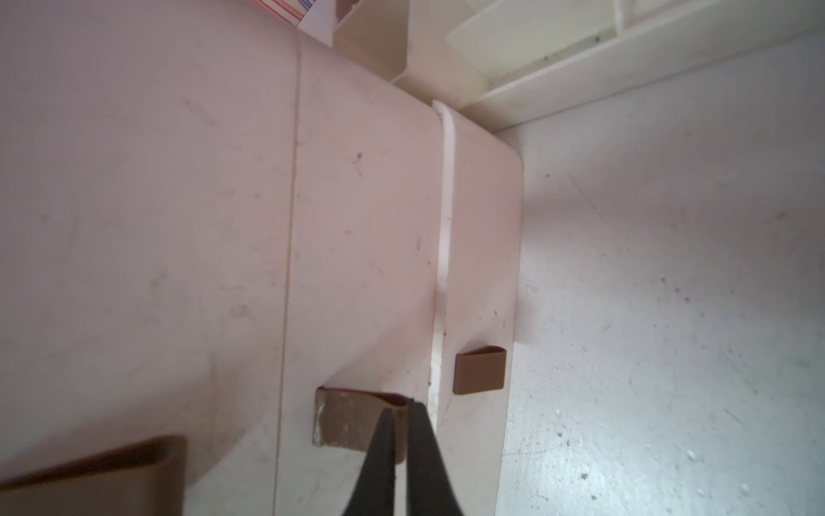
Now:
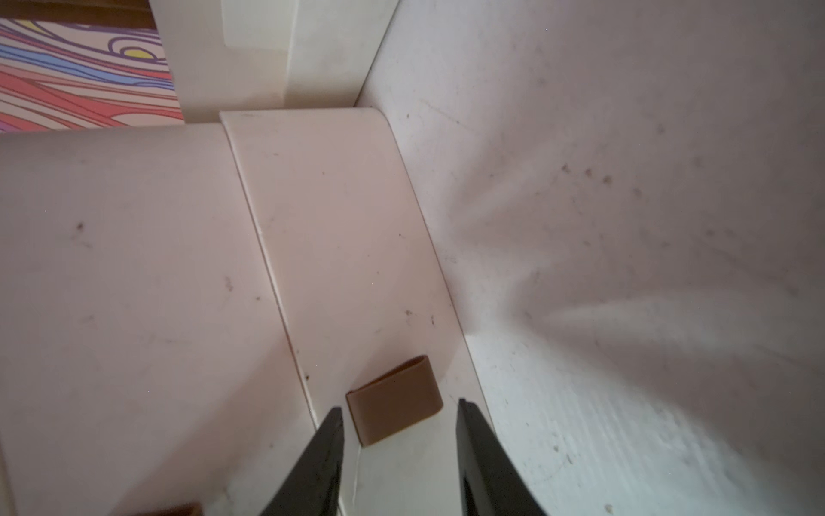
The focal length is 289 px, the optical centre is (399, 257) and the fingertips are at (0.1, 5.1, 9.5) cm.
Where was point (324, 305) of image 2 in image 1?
[462, 287]
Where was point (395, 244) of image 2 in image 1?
[503, 261]
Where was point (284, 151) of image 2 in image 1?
[473, 160]
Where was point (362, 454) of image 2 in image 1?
[452, 399]
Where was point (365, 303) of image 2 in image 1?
[480, 296]
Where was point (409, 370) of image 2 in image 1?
[495, 354]
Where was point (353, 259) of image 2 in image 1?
[483, 261]
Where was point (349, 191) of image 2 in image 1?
[494, 209]
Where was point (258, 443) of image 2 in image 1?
[402, 367]
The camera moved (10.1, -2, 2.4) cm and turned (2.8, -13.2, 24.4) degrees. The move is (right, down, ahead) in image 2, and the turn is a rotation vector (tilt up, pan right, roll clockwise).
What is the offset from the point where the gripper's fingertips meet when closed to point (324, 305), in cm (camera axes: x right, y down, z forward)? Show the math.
In image 1: (462, 287)
Lens distortion: small
With the camera's turn undone = (462, 287) rotated by (-2.8, 13.2, -24.4) degrees = (546, 258)
Parallax in x = 546 - 324 = 222 px
Pixels from centre = 546 - 399 = 147 px
Depth = (focal length · move right - pixels from centre · move ahead) / parallax = (289 · 10.1 - 147 · 2.4) / 222 = (2918.9 - 352.8) / 222 = 2566.1 / 222 = 11.6 cm
Right of the camera = (x - centre x) · depth / focal length = (324 - 399) · 11.6 / 289 = -3.0 cm
Down from the camera = (y - centre y) · depth / focal length = (305 - 257) · 11.6 / 289 = 1.9 cm
From the fingertips = (right, down, depth) - fingertips = (-3.0, 1.9, 11.6) - (0.1, 5.1, 9.5) = (-3.1, -3.2, 2.1) cm
Is that point where the fingertips would close? no
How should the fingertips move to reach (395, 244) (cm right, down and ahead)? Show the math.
In image 1: (503, 261)
Lens distortion: small
With the camera's turn undone = (503, 261) rotated by (-2.8, 13.2, -24.4) degrees = (578, 213)
Parallax in x = 578 - 395 = 183 px
Pixels from centre = 578 - 399 = 179 px
Depth = (focal length · move right - pixels from centre · move ahead) / parallax = (289 · 10.1 - 179 · 2.4) / 183 = (2918.9 - 429.6) / 183 = 2489.3 / 183 = 13.6 cm
Right of the camera = (x - centre x) · depth / focal length = (395 - 399) · 13.6 / 289 = -0.2 cm
Down from the camera = (y - centre y) · depth / focal length = (244 - 257) · 13.6 / 289 = -0.6 cm
From the fingertips = (right, down, depth) - fingertips = (-0.2, -0.6, 13.6) - (0.1, 5.1, 9.5) = (-0.3, -5.7, 4.1) cm
Is that point where the fingertips would close? no
